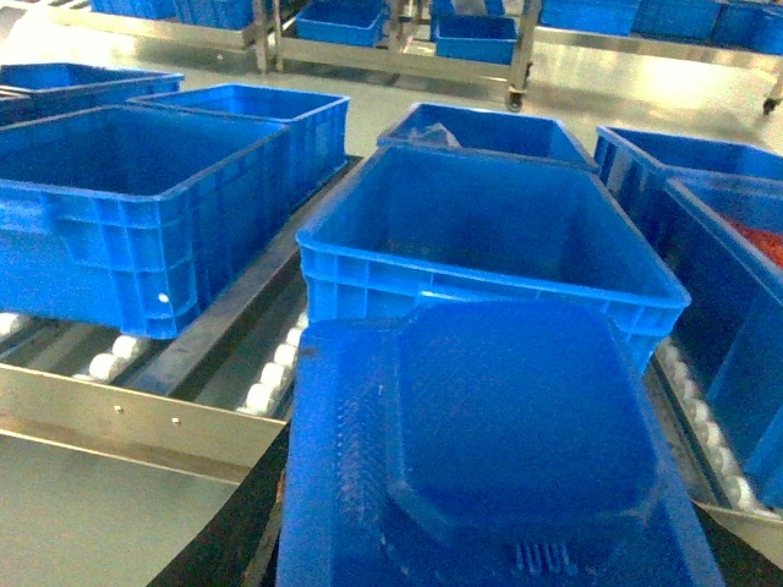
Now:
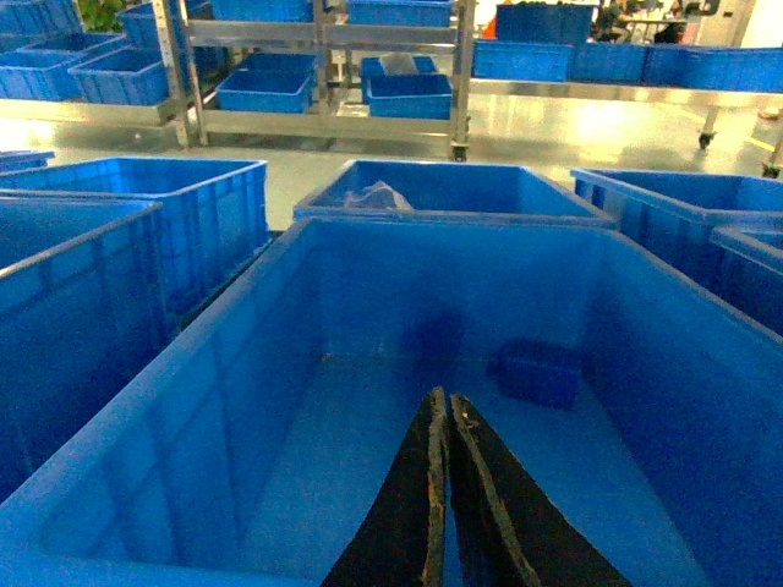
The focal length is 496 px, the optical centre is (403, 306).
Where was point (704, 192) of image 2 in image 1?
[706, 157]
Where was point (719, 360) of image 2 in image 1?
[614, 246]
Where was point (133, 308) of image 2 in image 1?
[270, 195]
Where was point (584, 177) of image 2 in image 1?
[603, 134]
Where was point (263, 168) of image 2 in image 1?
[346, 103]
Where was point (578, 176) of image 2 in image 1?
[600, 133]
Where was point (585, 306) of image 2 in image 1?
[566, 224]
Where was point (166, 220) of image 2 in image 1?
[288, 139]
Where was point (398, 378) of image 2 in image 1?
[435, 259]
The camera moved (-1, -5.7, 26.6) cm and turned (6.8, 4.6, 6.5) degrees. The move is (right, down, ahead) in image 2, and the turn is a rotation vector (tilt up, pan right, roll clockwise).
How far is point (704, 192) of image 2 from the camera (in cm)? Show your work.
In image 1: (706, 157)
Lens distortion: small
Without the rotation = (706, 157) rotated by (-6.8, -4.6, -6.5) degrees = (632, 196)
Shift in x = 632 - 704 = -72 px
Pixels from centre = 632 - 403 = 229 px
Depth = (focal length × move right - pixels from centre × move ahead) / shift = (496 × (-1) - 229 × 26.6) / (-72) = (-496 - 6091.4) / (-72) = -6587.4 / (-72) = 91.5 cm
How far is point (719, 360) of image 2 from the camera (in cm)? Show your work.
In image 1: (614, 246)
Lens distortion: small
Without the rotation = (614, 246) rotated by (-6.8, -4.6, -6.5) degrees = (562, 286)
Shift in x = 562 - 719 = -157 px
Pixels from centre = 562 - 403 = 159 px
Depth = (focal length × move right - pixels from centre × move ahead) / shift = (496 × (-1) - 159 × 26.6) / (-157) = (-496 - 4229.4) / (-157) = -4725.4 / (-157) = 30.1 cm
